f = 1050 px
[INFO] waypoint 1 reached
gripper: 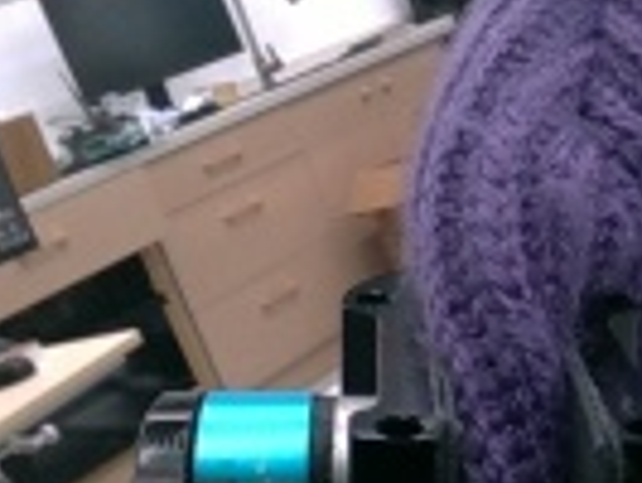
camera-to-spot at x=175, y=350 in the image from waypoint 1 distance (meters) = 2.89
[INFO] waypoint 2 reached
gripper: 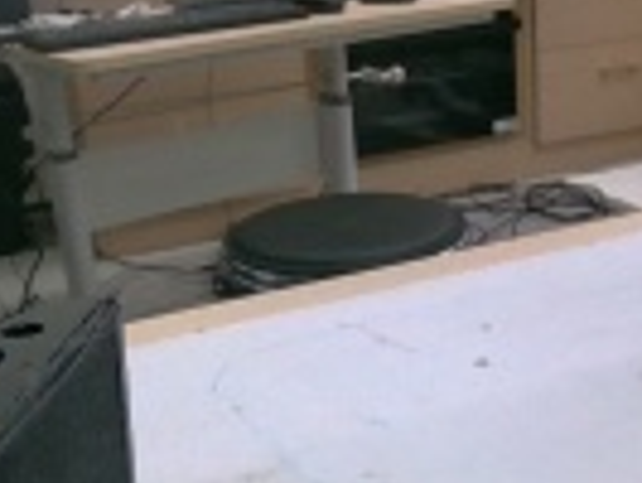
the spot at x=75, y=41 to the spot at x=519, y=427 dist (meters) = 1.31
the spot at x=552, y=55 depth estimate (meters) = 3.04
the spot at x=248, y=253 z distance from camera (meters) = 1.30
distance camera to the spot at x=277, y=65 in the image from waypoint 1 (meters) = 3.66
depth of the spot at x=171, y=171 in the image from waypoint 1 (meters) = 2.89
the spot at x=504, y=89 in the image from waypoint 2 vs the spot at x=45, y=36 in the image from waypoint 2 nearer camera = spot at x=45, y=36 in the image from waypoint 2
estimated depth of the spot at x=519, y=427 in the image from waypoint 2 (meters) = 0.34
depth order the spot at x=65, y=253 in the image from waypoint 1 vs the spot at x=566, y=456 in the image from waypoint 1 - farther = spot at x=65, y=253 in the image from waypoint 1
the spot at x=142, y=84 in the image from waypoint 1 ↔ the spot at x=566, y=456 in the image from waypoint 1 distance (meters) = 3.30
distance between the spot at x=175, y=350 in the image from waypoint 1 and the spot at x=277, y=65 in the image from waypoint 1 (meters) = 1.21
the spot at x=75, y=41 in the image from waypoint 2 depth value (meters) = 1.53
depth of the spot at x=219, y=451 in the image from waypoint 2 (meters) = 0.34
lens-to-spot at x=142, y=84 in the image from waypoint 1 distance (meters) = 3.31
